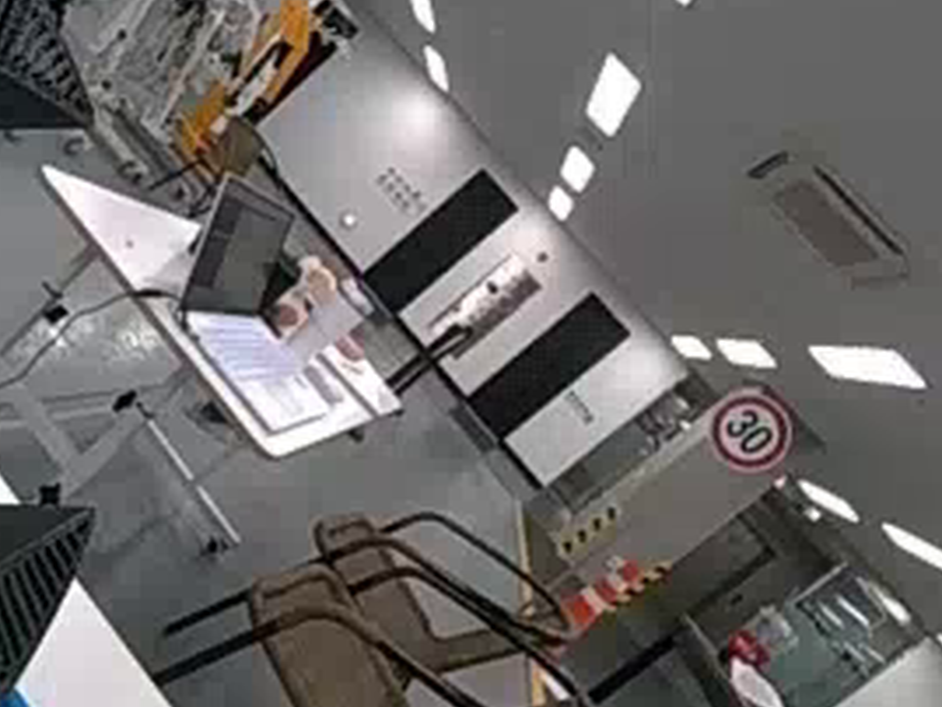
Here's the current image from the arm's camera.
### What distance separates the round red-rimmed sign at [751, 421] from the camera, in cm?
447.9 centimetres

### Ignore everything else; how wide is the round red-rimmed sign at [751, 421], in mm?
448 millimetres

